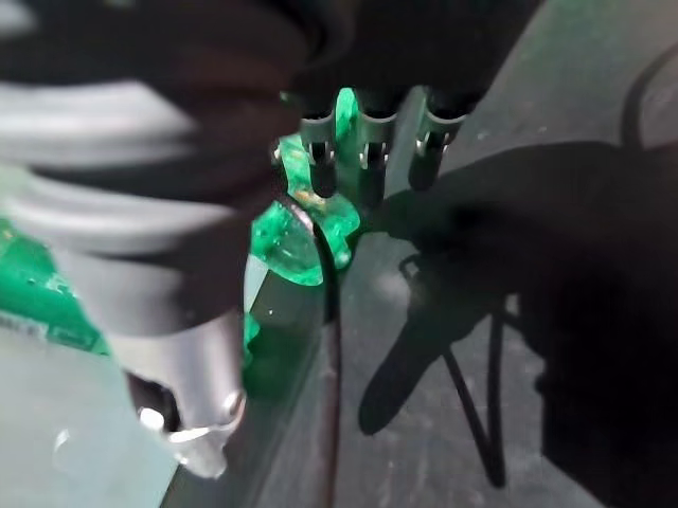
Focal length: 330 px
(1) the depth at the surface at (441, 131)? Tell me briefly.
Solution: I'd say 13.0cm.
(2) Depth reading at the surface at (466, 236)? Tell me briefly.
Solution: I'd say 17.4cm.
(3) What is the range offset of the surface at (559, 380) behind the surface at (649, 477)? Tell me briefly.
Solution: It's 2.6cm deeper.
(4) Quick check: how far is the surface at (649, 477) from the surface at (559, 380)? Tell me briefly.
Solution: Roughly 3.4cm in a straight line.
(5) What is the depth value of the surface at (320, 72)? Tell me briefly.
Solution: It's about 7.7cm away.
